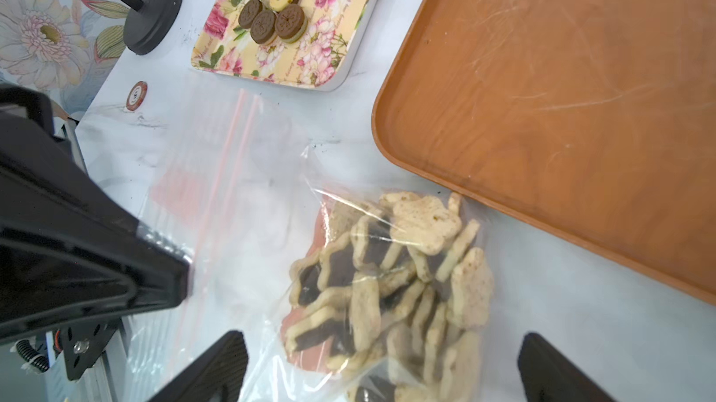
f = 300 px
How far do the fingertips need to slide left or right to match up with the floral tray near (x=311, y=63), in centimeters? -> left: 6.1 centimeters
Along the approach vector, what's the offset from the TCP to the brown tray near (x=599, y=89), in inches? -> 3.4 inches
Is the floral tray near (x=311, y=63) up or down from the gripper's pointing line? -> up
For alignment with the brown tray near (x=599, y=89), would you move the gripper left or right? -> right
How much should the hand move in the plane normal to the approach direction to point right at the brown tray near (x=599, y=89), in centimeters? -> right: 10.5 centimeters, up: 6.3 centimeters
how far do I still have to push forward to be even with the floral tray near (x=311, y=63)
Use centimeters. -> 20.0 centimeters
